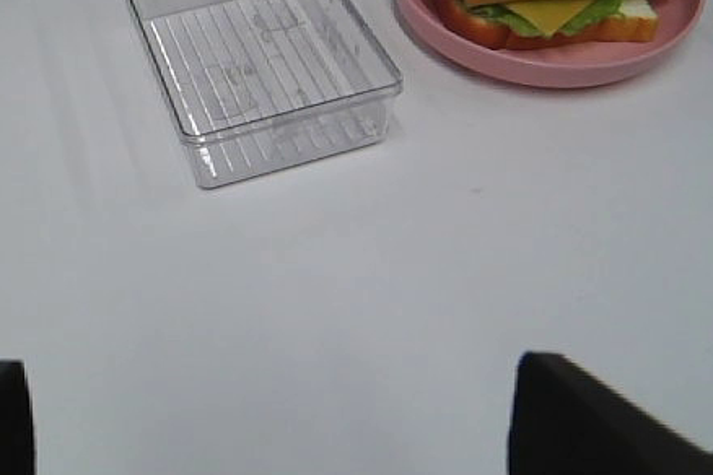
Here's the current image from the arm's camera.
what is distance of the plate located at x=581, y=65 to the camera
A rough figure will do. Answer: Roughly 50 cm from the viewpoint.
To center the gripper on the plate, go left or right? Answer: Right for the plate.
